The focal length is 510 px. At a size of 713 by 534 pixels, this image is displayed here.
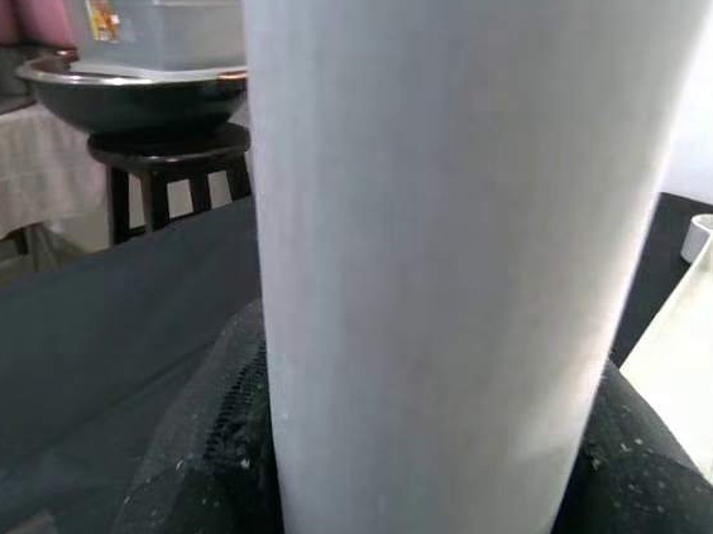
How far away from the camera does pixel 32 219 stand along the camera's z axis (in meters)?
0.88

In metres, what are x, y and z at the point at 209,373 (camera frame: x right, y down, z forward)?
(-0.020, 0.014, 0.069)

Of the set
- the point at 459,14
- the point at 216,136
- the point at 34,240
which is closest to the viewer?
the point at 459,14

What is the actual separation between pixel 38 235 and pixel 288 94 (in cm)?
117.5

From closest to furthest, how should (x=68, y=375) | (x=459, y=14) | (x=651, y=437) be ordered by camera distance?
(x=459, y=14)
(x=651, y=437)
(x=68, y=375)

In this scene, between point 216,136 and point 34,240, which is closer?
point 216,136

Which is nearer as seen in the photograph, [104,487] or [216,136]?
[104,487]

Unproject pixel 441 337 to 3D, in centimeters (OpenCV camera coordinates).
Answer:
(0.9, 0.7, 5.2)

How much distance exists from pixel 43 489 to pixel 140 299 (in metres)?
0.14

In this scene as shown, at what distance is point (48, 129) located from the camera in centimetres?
83.6

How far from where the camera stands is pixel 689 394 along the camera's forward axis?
0.26 metres

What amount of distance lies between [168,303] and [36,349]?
0.08m

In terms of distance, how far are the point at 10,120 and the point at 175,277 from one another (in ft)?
2.18

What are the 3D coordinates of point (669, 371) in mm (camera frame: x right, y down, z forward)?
(165, 55, 275)

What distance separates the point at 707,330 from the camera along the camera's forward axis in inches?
12.06

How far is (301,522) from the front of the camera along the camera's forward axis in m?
0.06

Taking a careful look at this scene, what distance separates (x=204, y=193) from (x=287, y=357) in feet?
2.78

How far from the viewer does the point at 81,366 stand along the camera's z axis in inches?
11.00

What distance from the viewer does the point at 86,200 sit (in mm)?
911

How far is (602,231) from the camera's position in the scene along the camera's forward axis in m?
0.05

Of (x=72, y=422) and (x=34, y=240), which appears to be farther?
(x=34, y=240)

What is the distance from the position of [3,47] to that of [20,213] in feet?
0.89

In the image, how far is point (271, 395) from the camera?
6.0cm
